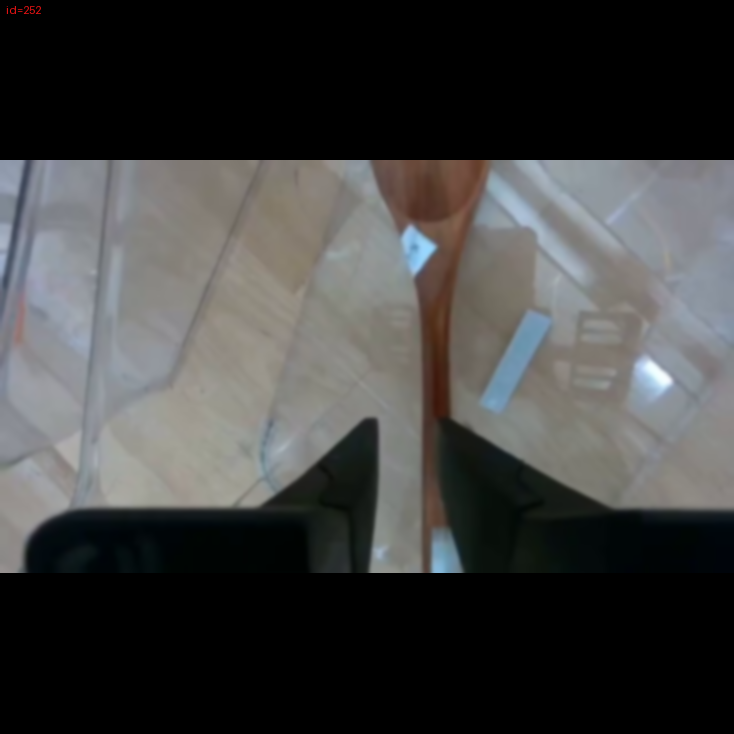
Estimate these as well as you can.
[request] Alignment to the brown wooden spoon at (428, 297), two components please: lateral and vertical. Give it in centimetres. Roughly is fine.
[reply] right 1 cm; up 3 cm
